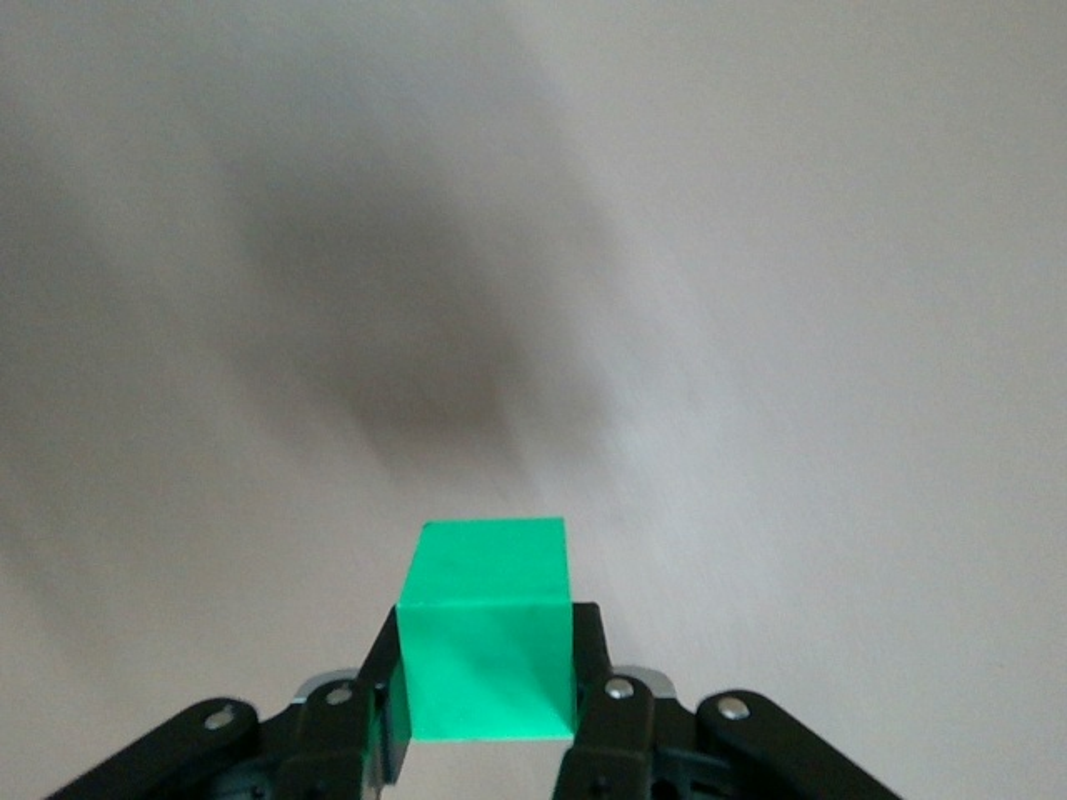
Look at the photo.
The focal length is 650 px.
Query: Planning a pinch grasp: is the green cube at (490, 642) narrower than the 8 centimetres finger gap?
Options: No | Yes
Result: Yes
